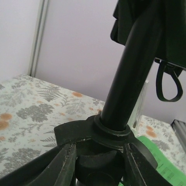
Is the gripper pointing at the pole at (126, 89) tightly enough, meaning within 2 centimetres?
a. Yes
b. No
b

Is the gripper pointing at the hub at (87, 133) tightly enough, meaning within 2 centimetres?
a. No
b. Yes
b

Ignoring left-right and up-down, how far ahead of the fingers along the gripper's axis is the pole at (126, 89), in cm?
1.9 centimetres

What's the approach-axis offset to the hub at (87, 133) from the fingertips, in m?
0.010 metres

